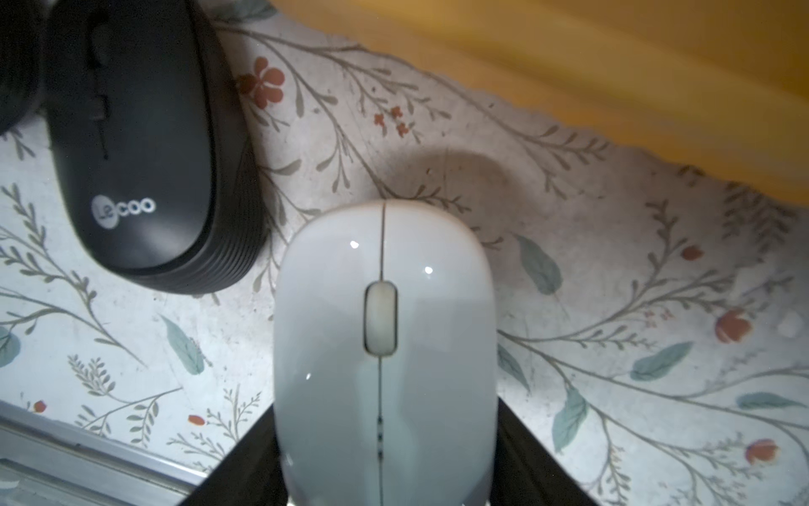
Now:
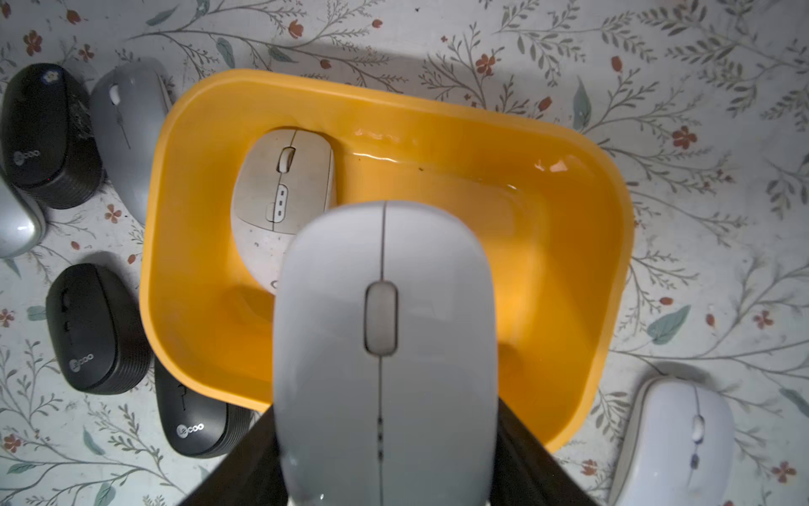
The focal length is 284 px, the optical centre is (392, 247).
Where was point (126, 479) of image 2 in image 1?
[36, 324]
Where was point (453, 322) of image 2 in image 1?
moved
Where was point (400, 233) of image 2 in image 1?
moved
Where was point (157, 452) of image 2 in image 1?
[85, 284]
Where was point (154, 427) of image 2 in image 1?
[73, 236]
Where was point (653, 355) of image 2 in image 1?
out of view
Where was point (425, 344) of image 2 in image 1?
moved
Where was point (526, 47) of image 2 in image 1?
out of view
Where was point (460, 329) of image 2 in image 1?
moved
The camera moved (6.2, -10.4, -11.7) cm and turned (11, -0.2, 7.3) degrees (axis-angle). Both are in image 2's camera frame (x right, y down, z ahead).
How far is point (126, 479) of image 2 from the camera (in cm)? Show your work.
Same point in image 1: (36, 324)
Lens distortion: small, but non-square pixels can throw off triangulation
Depth by eye ≈ 24.2 cm
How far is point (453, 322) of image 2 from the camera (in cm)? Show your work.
Same point in image 1: it moved, so can't triangulate
Depth by eye ≈ 7.2 cm
